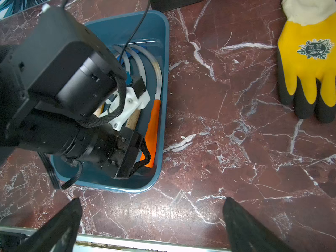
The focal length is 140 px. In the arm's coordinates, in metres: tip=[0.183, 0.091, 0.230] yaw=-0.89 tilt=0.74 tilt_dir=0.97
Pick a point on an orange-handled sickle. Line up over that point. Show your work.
Orange-handled sickle: at (154, 121)
Where the gripper would land: (178, 175)
Offset right in the picture ≈ -0.045 m
Offset up in the picture ≈ 0.108 m
Picture right, in the arm's axes = (cos(yaw), sin(yaw)) = (cos(-0.89), sin(-0.89)) = (0.629, -0.777)
Picture up, in the arm's axes = (-sin(yaw), cos(yaw)) = (0.777, 0.629)
Move = offset right * picture right + offset up * picture up = -0.045 * (0.629, -0.777) + 0.108 * (0.777, 0.629) = (0.056, 0.103) m
Target = tip + move = (0.183, 0.091) + (0.056, 0.103) = (0.239, 0.194) m
Distance to move = sqrt(0.056^2 + 0.103^2) = 0.117 m
Lined up before moving (within 0.02 m)? 0.117 >= 0.02, so no
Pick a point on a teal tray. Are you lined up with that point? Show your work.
Teal tray: at (127, 28)
Where the gripper would land: (178, 175)
Offset right in the picture ≈ -0.106 m
Offset up in the picture ≈ 0.327 m
Picture right, in the arm's axes = (cos(yaw), sin(yaw)) = (cos(-0.89), sin(-0.89)) = (0.629, -0.777)
Picture up, in the arm's axes = (-sin(yaw), cos(yaw)) = (0.777, 0.629)
Move = offset right * picture right + offset up * picture up = -0.106 * (0.629, -0.777) + 0.327 * (0.777, 0.629) = (0.187, 0.288) m
Target = tip + move = (0.183, 0.091) + (0.187, 0.288) = (0.370, 0.379) m
Distance to move = sqrt(0.187^2 + 0.288^2) = 0.343 m
Lined up (within 0.02 m)? 0.343 >= 0.02, so no
